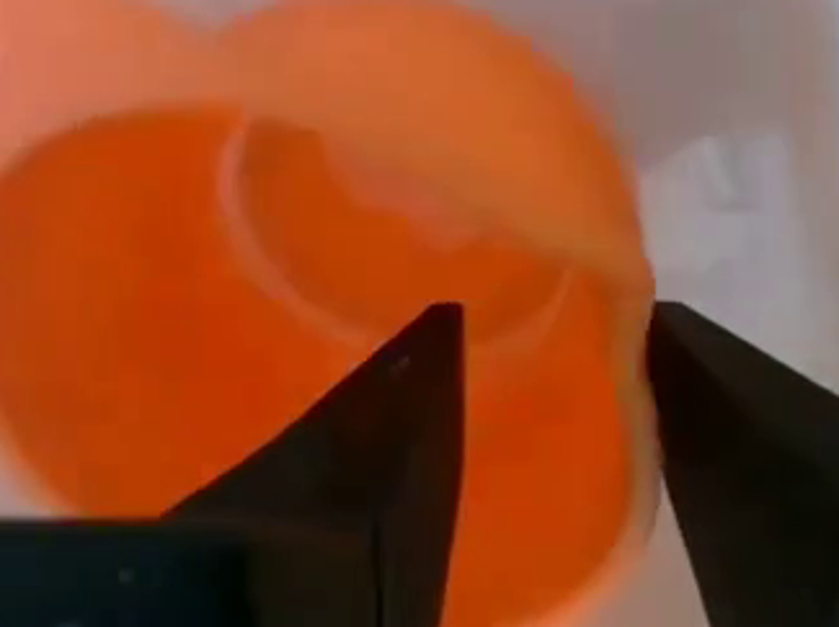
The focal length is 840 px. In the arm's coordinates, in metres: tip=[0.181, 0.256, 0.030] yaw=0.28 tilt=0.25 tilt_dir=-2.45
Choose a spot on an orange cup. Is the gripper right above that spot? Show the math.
Orange cup: at (176, 202)
Going straight down, the gripper lands at: (603, 228)
Error right in the image ≈ -0.077 m
Error up in the image ≈ -0.002 m
Image right, in the arm's axes = (cos(yaw), sin(yaw)) = (cos(0.28), sin(0.28)) = (0.961, 0.276)
Image up, in the arm's axes = (-sin(yaw), cos(yaw)) = (-0.276, 0.961)
Move = error right * image right + error up * image up = -0.077 * (0.961, 0.276) + (-0.002) * (-0.276, 0.961) = (-0.073, -0.023) m
New position = tip + move = (0.181, 0.256) + (-0.073, -0.023) = (0.108, 0.233) m
Length of the move = sqrt((-0.073)^2 + (-0.023)^2) = 0.077 m
Lined up (within 0.02 m)? 0.077 >= 0.02, so no
